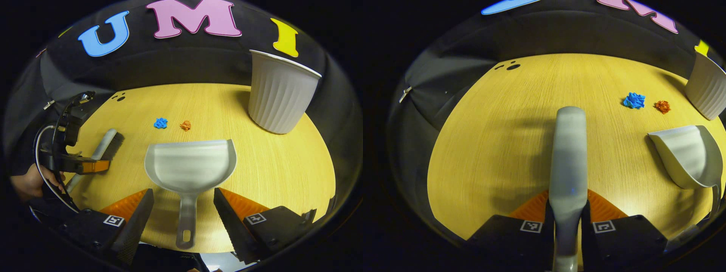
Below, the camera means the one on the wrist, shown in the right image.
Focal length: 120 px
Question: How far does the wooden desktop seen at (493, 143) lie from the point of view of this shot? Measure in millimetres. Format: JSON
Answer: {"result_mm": 200}

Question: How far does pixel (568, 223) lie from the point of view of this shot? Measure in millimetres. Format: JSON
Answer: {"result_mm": 83}

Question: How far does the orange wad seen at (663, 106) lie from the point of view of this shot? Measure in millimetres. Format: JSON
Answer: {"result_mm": 160}

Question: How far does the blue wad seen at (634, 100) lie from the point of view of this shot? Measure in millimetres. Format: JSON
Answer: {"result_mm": 178}

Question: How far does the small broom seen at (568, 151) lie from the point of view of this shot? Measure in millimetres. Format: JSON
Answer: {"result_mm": 115}

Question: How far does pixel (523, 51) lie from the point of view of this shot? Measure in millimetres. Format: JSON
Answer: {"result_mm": 404}

